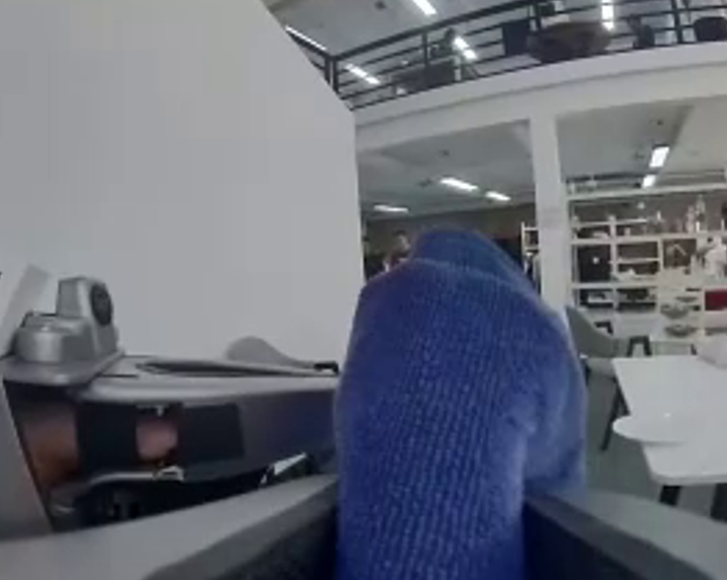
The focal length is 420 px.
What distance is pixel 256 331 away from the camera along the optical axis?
1.92 m

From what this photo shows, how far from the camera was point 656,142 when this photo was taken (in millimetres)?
4163

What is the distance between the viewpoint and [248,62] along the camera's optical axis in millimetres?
1842

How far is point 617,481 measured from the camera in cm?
165.7

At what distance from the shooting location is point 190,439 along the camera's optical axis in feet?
0.43

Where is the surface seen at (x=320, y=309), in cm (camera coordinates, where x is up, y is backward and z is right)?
(-10.8, -231.7, -23.8)

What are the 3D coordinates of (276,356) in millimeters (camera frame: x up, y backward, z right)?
(-309, -1953, -409)

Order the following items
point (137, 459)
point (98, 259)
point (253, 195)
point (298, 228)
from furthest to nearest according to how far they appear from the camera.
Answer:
point (298, 228)
point (253, 195)
point (98, 259)
point (137, 459)

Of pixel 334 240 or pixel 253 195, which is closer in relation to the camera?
pixel 253 195

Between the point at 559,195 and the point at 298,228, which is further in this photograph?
the point at 559,195

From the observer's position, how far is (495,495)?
0.283 ft

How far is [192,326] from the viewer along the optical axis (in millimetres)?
1633

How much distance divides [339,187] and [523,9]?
3.48m

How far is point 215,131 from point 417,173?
4789 mm

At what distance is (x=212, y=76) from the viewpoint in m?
1.68

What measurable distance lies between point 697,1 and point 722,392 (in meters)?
4.30

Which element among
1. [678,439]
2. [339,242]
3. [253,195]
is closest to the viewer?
[678,439]

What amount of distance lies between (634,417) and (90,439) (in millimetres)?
881

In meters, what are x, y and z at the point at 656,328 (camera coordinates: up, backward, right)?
(-0.299, -2.538, 2.071)

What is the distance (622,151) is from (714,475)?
5.43m

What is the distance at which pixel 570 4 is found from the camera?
11.622ft

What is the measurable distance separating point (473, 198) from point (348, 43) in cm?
405.7

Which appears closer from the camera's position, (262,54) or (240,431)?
(240,431)
